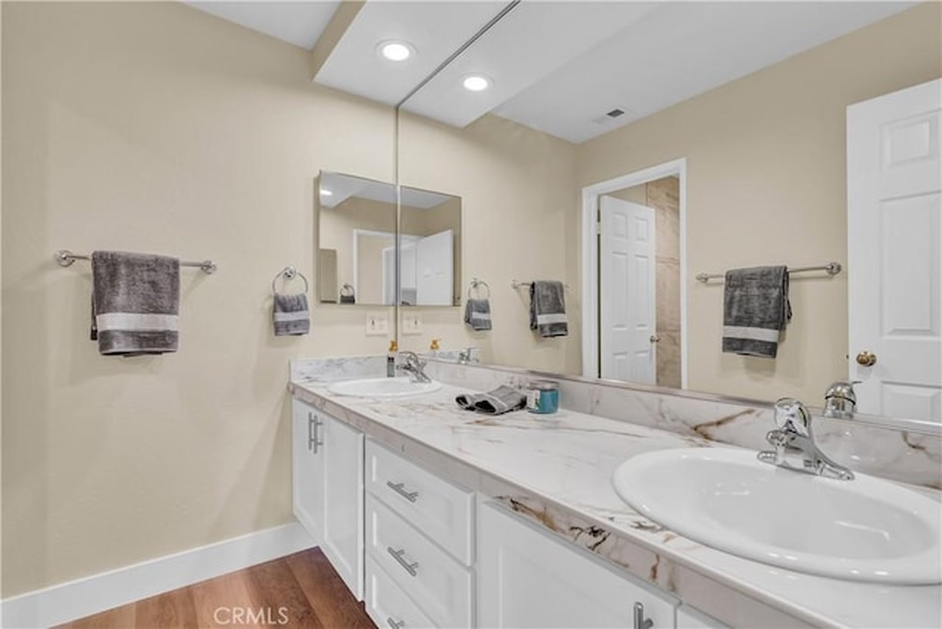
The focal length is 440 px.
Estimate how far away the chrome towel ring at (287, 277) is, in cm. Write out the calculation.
Endpoints: (271, 282), (308, 282)
Actual size ~ 17.0 cm
Apparent size = 308 - 271 = 37 px
Depth = focal length * actual size / apparent size = 440 * 17.0 / 37 = 202.2 cm
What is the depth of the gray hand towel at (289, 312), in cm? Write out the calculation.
Endpoints: (291, 294), (291, 335)
Actual size ~ 18.6 cm
Apparent size = 335 - 294 = 41 px
Depth = focal length * actual size / apparent size = 440 * 18.6 / 41 = 199.6 cm
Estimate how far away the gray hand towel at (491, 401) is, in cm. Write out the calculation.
Endpoints: (462, 408), (525, 395)
Actual size ~ 21.2 cm
Apparent size = sqrt((525 - 462)**2 + (408 - 395)**2) = 64 px
Depth = focal length * actual size / apparent size = 440 * 21.2 / 64 = 145.8 cm
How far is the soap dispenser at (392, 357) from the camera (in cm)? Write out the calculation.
Endpoints: (393, 338), (390, 377)
Actual size ~ 20.0 cm
Apparent size = sqrt((393 - 390)**2 + (377 - 338)**2) = 39 px
Depth = focal length * actual size / apparent size = 440 * 20.0 / 39 = 225.6 cm
